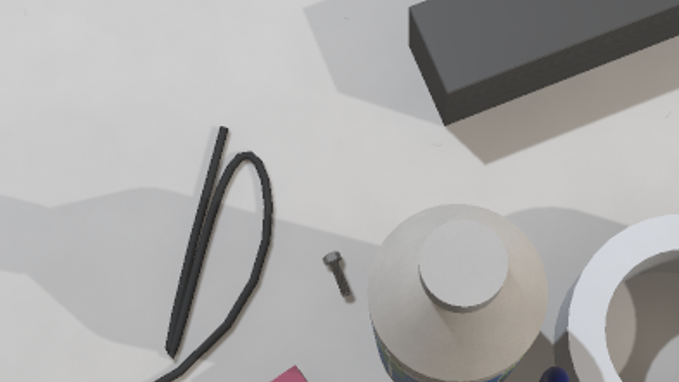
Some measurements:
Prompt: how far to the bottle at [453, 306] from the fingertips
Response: About 6.6 inches.

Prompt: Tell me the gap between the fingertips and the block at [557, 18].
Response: About 14.0 inches.

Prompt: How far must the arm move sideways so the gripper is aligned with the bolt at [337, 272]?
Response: Left 1.5 inches.

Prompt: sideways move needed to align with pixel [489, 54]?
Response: Right 1.3 inches.

